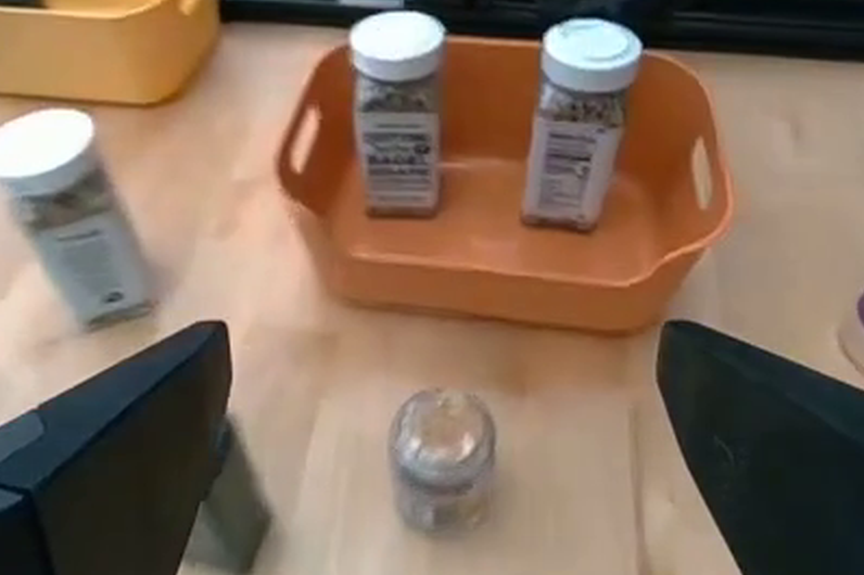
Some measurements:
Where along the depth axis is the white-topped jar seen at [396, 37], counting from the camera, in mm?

The depth is 336 mm.

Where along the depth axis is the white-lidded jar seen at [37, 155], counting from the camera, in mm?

The depth is 295 mm.

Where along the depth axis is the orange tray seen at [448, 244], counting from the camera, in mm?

The depth is 388 mm.

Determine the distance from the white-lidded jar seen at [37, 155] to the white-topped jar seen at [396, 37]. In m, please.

0.169 m

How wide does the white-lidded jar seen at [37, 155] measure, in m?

About 0.040 m, judging by the image.

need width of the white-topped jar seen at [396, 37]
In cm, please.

4.2 cm wide.

